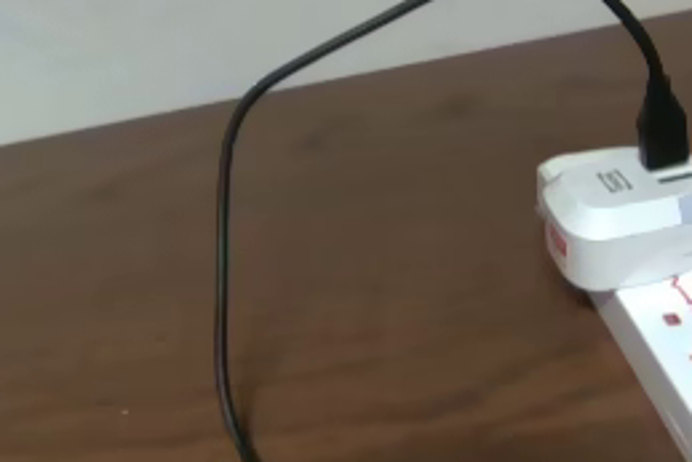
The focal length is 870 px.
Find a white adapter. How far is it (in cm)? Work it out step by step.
Pixel: (639, 222)
Opposite edges: (632, 149), (654, 278)
Size in the image = sqrt((654 - 632)^2 + (278 - 149)^2) = 131 px
Real size ≈ 5.1 cm
Distance from the camera = focal length * real size / size in the image = 870 * 5.1 / 131 = 33.9 cm
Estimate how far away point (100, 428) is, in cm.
35.8
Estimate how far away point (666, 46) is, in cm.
53.7
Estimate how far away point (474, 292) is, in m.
0.378
